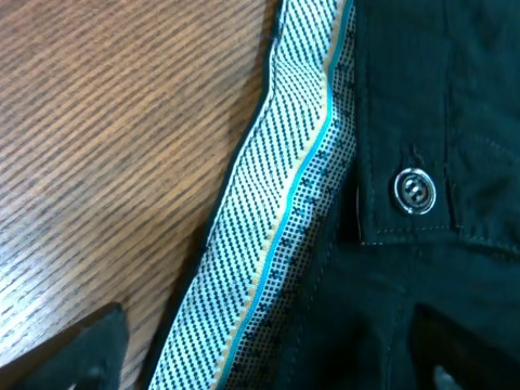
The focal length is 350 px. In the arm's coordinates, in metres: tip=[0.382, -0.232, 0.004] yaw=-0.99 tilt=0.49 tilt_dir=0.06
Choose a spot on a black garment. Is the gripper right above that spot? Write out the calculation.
Black garment: pixel (485, 75)
Where the gripper would land: (261, 309)
Offset right in the image ~ 0.083 m
Offset up in the image ~ 0.077 m
Image right, in the arm's axes = (cos(yaw), sin(yaw)) = (cos(-0.99), sin(-0.99)) = (0.549, -0.836)
Image up, in the arm's axes = (-sin(yaw), cos(yaw)) = (0.836, 0.549)
Move = offset right * image right + offset up * image up = 0.083 * (0.549, -0.836) + 0.077 * (0.836, 0.549) = (0.110, -0.027) m
Goal = tip + move = (0.382, -0.232) + (0.110, -0.027) = (0.492, -0.259) m
Distance to move = sqrt(0.110**2 + (-0.027)**2) = 0.113 m
Lined up (within 0.02 m)? 0.113 >= 0.02, so no
